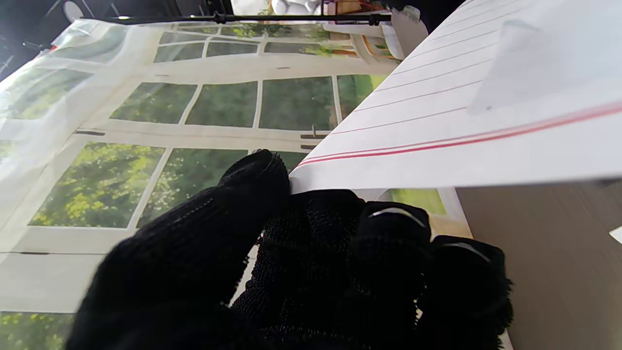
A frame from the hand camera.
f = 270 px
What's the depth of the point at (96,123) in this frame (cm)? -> 55.5
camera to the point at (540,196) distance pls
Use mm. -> 332
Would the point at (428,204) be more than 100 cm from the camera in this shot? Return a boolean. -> false
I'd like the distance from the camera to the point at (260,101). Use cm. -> 65.2
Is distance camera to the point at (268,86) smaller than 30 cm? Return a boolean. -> false
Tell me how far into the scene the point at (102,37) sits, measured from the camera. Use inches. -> 31.5
